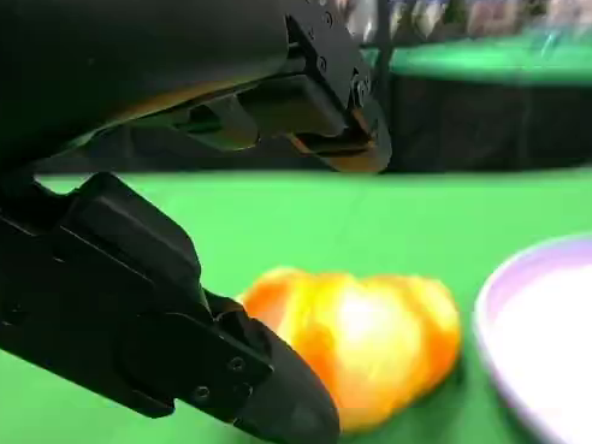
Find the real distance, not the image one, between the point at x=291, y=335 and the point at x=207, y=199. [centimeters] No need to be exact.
Approx. 33 cm.
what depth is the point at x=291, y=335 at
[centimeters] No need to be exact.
Approx. 17 cm.
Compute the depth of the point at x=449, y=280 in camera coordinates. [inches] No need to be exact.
Approx. 11 in.
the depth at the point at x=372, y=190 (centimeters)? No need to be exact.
Approx. 46 cm.
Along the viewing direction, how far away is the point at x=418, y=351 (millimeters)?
Approx. 175 mm.
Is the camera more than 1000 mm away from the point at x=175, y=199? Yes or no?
No.
